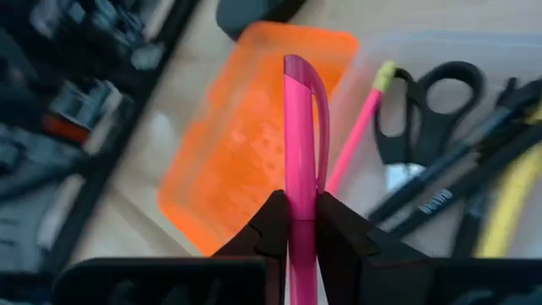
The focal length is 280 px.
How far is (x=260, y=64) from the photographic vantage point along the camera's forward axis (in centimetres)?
32.8

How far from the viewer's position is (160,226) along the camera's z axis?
1.173ft

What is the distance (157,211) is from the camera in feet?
1.23

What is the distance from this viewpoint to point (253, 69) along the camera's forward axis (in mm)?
332

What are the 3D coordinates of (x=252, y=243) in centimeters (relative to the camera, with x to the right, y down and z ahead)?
(-0.5, 2.1, 6.4)

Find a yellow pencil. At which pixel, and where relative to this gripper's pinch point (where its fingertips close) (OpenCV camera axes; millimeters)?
[500,213], offset (108, 12, 33)

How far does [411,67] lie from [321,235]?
17.9 cm

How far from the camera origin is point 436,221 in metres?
0.16

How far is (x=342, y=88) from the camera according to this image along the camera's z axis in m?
0.23

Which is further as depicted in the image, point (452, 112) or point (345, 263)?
point (452, 112)

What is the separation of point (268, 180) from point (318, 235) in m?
0.17

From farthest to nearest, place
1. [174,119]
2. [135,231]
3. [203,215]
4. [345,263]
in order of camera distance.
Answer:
[174,119] → [135,231] → [203,215] → [345,263]

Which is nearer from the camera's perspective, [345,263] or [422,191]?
[345,263]

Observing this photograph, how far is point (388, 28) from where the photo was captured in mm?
246

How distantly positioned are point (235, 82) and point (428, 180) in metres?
0.25

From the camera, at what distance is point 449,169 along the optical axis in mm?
164

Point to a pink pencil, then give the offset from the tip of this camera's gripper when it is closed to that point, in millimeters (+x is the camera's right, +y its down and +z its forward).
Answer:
(356, 140), offset (55, -29, 106)

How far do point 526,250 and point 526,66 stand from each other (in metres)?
0.11

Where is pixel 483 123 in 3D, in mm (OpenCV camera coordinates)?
(125, -18, 161)
